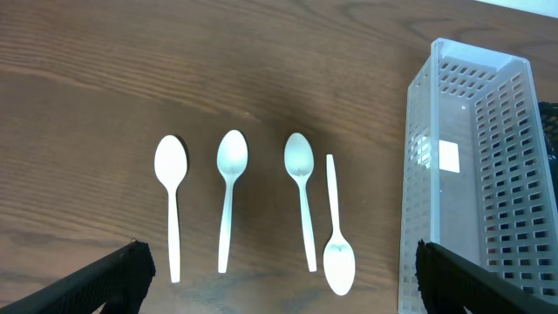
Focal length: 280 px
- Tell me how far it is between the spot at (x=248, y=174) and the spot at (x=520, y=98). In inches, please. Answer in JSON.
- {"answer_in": 13.9}
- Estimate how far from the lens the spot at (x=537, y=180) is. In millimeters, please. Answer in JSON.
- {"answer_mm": 302}
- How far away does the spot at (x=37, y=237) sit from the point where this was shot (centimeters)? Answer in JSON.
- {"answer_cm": 30.2}
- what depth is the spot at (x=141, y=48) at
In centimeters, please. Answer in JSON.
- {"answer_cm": 40.8}
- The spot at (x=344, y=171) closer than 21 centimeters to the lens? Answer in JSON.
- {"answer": false}
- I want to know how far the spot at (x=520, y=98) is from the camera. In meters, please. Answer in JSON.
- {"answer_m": 0.349}
